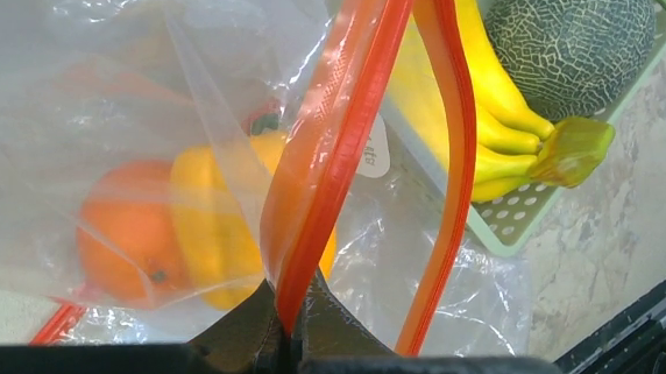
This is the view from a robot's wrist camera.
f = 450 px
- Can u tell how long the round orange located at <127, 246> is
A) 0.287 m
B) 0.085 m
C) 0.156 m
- B
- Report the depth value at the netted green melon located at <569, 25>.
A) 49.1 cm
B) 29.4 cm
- B
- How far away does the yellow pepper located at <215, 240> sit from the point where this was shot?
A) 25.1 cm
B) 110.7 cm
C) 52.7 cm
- A
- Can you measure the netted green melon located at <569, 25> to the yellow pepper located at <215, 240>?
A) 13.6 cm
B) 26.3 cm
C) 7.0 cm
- B
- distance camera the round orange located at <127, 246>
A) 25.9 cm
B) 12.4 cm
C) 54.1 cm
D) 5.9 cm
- A
